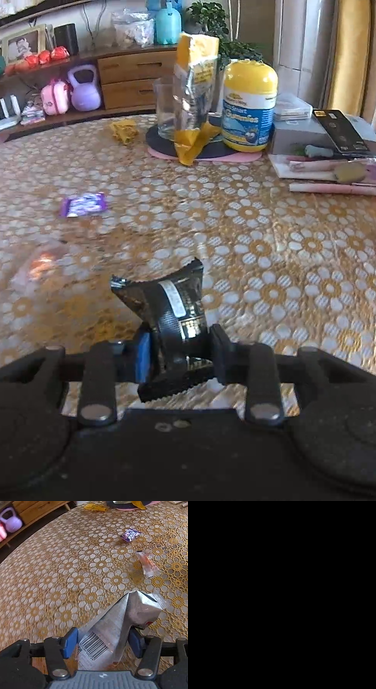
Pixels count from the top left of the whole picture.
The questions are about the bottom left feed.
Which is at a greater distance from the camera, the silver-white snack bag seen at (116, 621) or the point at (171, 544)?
point at (171, 544)
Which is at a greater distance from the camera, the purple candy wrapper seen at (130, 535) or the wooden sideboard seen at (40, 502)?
wooden sideboard
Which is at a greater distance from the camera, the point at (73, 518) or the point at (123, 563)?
point at (73, 518)
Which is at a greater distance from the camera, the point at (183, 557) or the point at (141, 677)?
point at (183, 557)
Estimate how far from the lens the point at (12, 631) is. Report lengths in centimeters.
24.2
